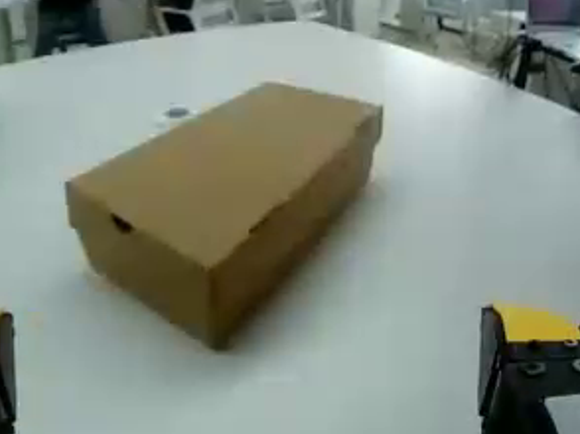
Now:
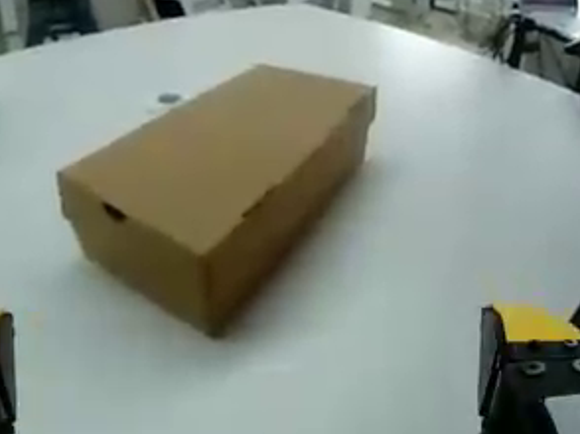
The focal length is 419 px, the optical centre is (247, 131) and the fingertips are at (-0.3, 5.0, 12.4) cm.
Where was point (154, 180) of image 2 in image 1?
[162, 192]
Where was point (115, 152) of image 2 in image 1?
[123, 164]
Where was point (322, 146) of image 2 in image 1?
[328, 165]
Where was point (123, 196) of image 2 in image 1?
[130, 207]
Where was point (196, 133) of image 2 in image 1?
[204, 147]
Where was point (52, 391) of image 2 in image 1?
[55, 395]
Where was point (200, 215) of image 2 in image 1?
[207, 228]
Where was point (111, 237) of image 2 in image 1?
[117, 247]
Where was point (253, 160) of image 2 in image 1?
[260, 176]
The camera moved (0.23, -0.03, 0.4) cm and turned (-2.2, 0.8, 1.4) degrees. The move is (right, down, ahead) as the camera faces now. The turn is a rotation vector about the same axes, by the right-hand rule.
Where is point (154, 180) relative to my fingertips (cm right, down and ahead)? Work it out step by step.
In image 1: (162, 192)
Lens distortion: small
Without the rotation = (162, 192) rotated by (2.2, -0.8, -1.4) degrees = (158, 178)
Parallax in x = 158 - 154 = 4 px, too small to triangulate
Depth by eye: about 29.8 cm
Right of the camera: about -6.8 cm
Down from the camera: about 3.6 cm
From the fingertips = (right, down, depth) - fingertips = (-6.8, 3.6, 29.8) - (-0.3, 5.0, 12.4) = (-6.5, -1.4, 17.4) cm
Between the fingers? no
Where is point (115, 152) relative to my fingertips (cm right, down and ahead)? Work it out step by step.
In image 1: (123, 164)
Lens distortion: small
Without the rotation = (123, 164) rotated by (2.2, -0.8, -1.4) degrees = (118, 151)
Parallax in x = 118 - 115 = 3 px, too small to triangulate
Depth by eye: about 33.4 cm
Right of the camera: about -11.0 cm
Down from the camera: about 1.8 cm
From the fingertips = (right, down, depth) - fingertips = (-11.0, 1.8, 33.4) - (-0.3, 5.0, 12.4) = (-10.7, -3.2, 21.0) cm
Between the fingers? no
